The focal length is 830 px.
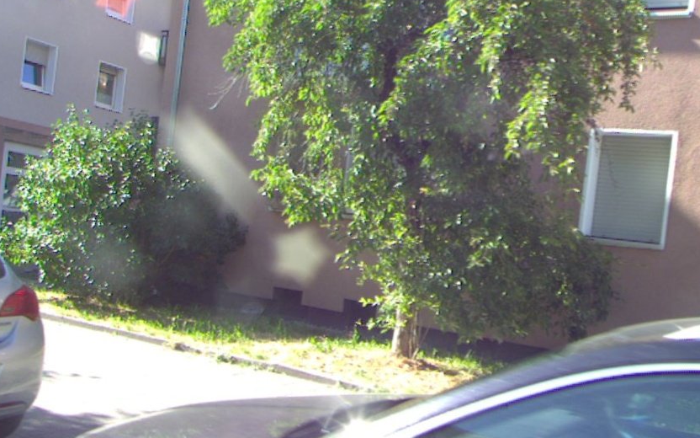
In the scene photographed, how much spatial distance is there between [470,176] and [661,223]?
10.1 feet

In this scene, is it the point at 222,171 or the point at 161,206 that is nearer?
the point at 161,206

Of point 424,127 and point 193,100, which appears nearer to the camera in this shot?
point 424,127

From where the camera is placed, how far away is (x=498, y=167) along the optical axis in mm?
8628

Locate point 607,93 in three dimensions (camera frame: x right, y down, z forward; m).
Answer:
(2.53, -1.18, 8.06)

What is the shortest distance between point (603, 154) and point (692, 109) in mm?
1285

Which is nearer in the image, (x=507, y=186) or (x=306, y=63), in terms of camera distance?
(x=507, y=186)

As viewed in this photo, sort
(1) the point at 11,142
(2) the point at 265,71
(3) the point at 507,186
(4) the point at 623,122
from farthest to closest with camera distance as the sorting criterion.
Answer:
1. (1) the point at 11,142
2. (4) the point at 623,122
3. (3) the point at 507,186
4. (2) the point at 265,71

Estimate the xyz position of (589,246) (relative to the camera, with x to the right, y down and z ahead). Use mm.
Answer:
(2557, 286, 8706)

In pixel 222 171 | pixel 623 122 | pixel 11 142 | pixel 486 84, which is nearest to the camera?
pixel 486 84

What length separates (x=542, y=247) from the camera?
9.09 meters

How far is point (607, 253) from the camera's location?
10270 mm

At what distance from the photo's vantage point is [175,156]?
1463 centimetres

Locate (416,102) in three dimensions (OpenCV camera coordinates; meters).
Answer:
(0.64, -1.06, 7.94)

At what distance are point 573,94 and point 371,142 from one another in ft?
7.59

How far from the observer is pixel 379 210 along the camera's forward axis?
9598 millimetres

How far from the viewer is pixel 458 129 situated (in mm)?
7739

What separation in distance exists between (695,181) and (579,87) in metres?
3.22

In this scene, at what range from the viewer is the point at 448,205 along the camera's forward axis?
30.3 ft

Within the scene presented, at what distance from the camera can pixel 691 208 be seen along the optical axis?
973cm

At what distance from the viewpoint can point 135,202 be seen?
13646 millimetres

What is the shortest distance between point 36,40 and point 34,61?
2.12ft

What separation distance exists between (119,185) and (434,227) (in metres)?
4.84
